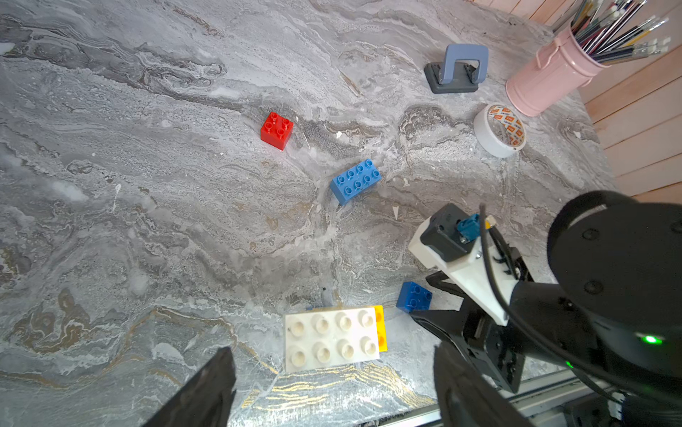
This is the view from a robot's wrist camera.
<question>Is the small dark blue square brick at [414, 296] sitting left or right of the red square brick at [276, 130] in the photo?</question>
<answer>right</answer>
<question>Is the light blue long brick at [356, 180] wider than a width of 1 cm?</question>
<answer>yes</answer>
<question>Does the small dark blue square brick at [414, 296] have a width larger than 2 cm?</question>
<answer>yes</answer>
<question>Is the width of the red square brick at [276, 130] small enough for fingers that open to 5 cm?</question>
<answer>yes</answer>
<question>Answer up or down. In the frame, which way is the light blue long brick at [356, 180] from the small dark blue square brick at [414, 296]?</question>
<answer>up</answer>
<question>To drag the red square brick at [276, 130] across to the small dark blue square brick at [414, 296], does it go up or down in the image?</question>
<answer>down</answer>
